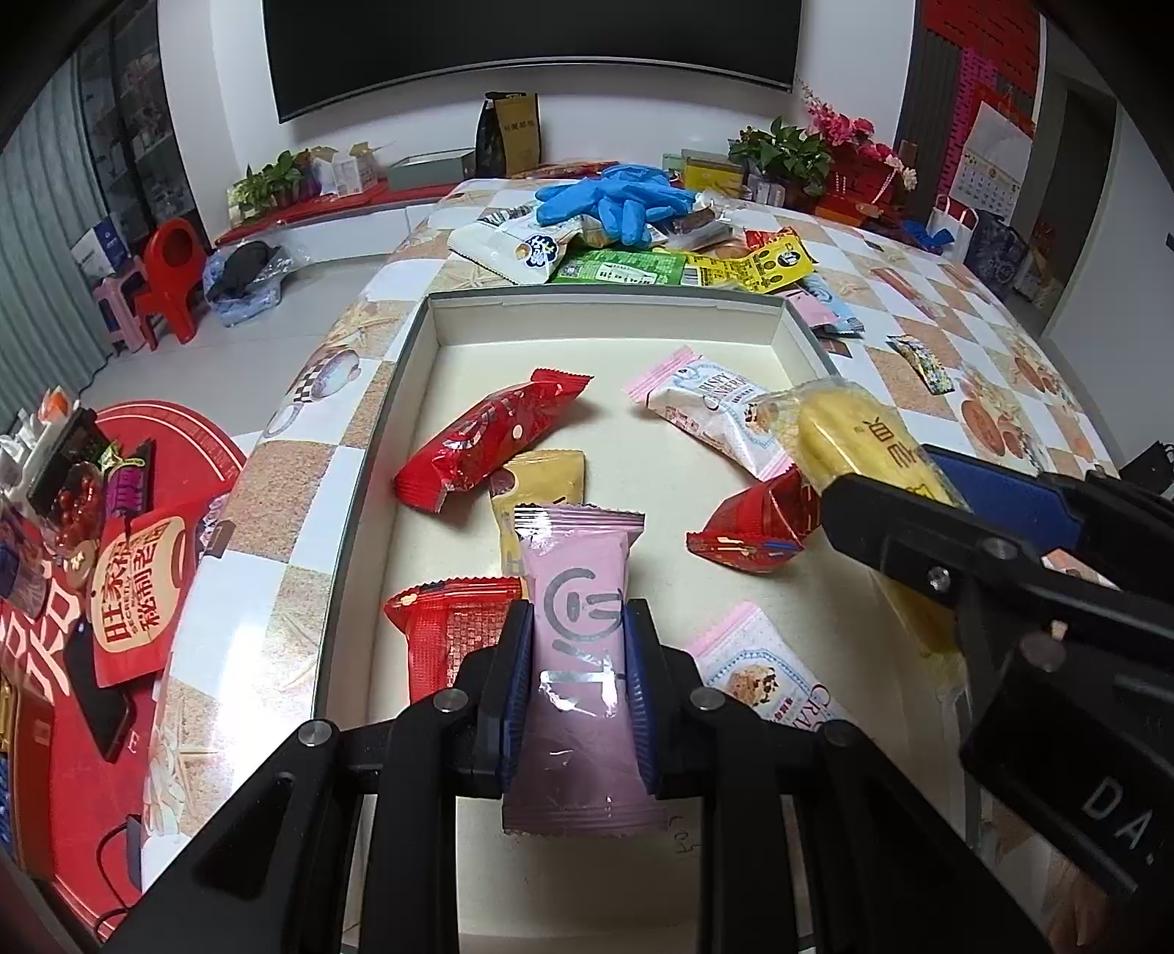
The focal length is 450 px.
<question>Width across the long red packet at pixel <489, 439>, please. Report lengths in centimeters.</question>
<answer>Approximately 2.6 cm</answer>
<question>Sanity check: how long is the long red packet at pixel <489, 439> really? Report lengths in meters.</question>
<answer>Approximately 0.093 m</answer>
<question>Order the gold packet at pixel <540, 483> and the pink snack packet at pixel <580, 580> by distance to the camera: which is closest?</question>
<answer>The pink snack packet</answer>
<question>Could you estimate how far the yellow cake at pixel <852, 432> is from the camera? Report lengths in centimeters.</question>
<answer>Approximately 9.9 cm</answer>
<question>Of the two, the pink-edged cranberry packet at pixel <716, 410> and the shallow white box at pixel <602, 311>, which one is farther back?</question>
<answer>The shallow white box</answer>
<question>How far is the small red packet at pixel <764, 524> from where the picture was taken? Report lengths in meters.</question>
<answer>Approximately 0.145 m</answer>
